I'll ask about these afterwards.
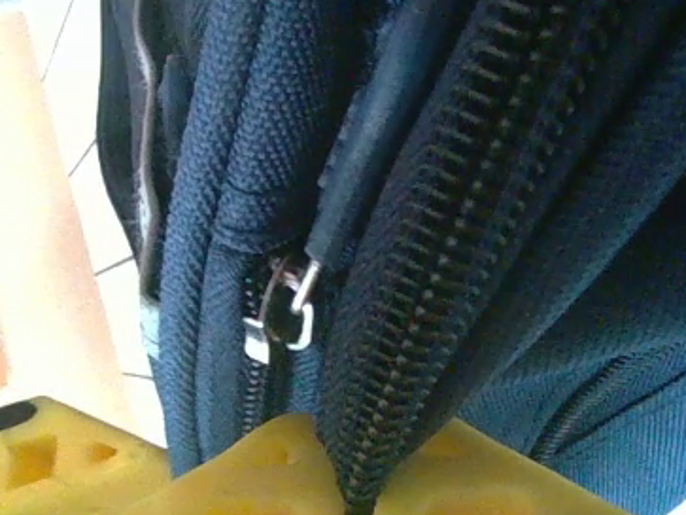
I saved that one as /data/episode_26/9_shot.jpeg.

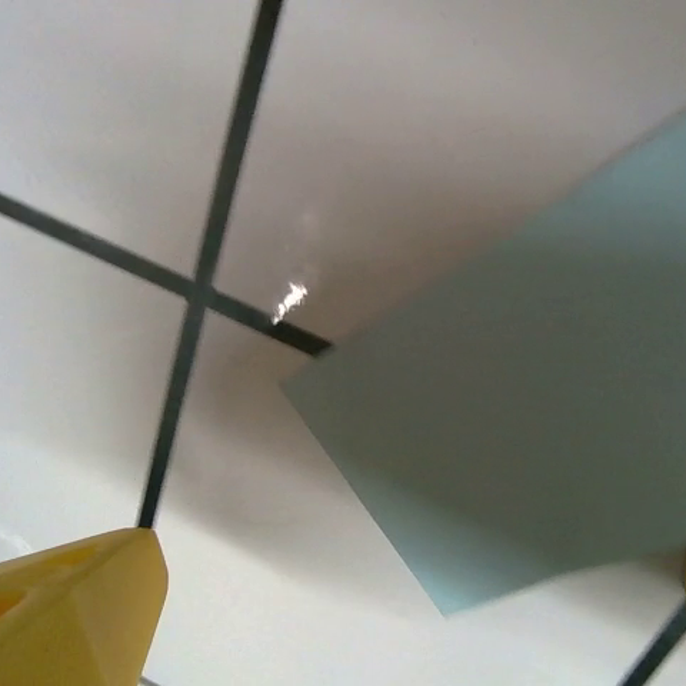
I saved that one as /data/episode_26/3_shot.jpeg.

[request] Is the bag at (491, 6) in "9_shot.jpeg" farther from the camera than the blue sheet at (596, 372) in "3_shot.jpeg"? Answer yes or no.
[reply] No
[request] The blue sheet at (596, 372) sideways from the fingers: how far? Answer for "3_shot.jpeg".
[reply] Right by 1.0 inches
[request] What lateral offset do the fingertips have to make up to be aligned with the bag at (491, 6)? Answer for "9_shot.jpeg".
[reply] Right by 0.4 inches
